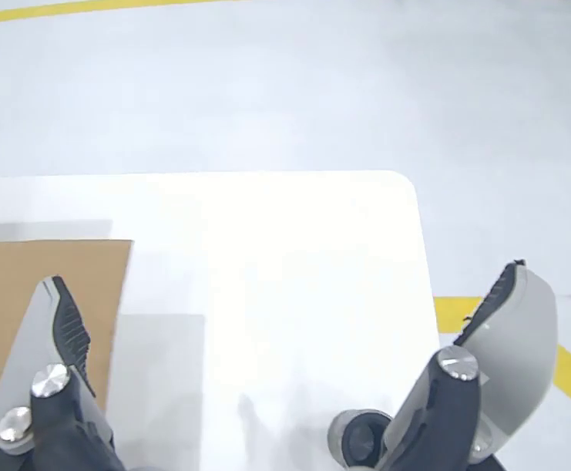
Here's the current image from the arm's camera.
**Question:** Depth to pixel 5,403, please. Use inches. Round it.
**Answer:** ~3 inches

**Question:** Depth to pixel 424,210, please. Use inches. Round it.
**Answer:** ~45 inches

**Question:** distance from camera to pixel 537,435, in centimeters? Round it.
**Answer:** ~85 centimeters

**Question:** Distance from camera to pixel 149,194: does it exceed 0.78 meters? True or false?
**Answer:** false

